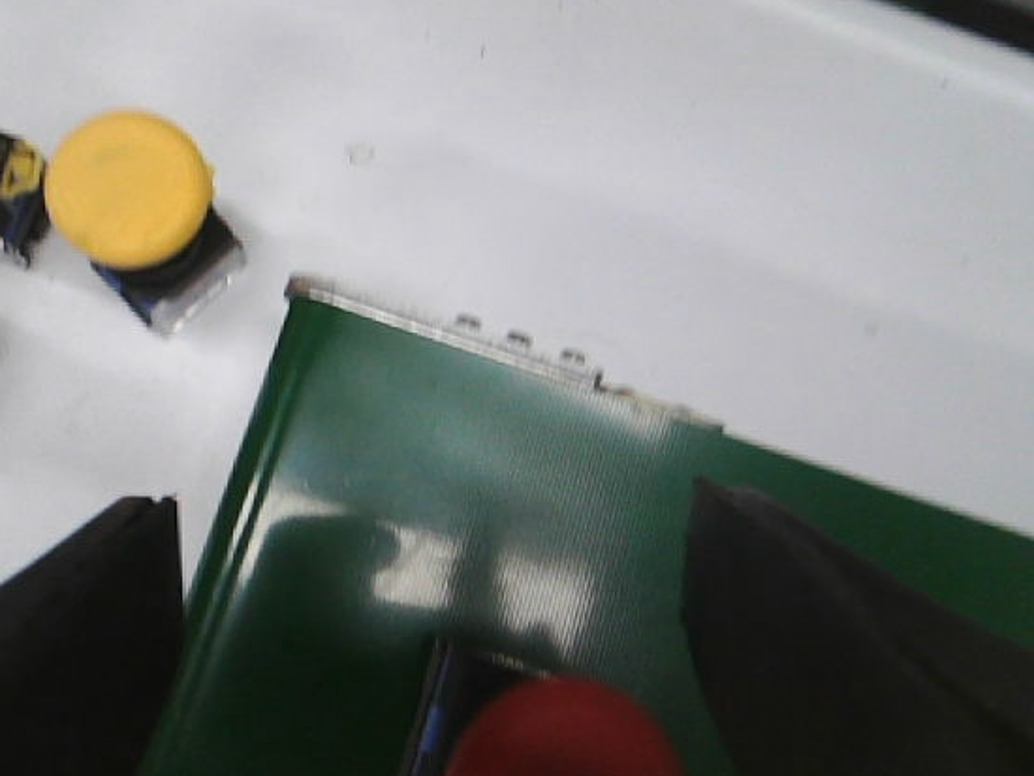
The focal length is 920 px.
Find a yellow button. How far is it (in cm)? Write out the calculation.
Position in the image: (128, 188)
Opposite edges: (73, 133), (185, 245)
Apparent size = √((185 - 73)² + (245 - 133)²) = 158 px
True size ≈ 3.8 cm
Depth = focal length · true size / apparent size = 920 · 3.8 / 158 = 22.1 cm
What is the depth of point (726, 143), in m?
0.323
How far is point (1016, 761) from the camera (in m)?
0.063
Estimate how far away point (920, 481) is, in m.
0.301
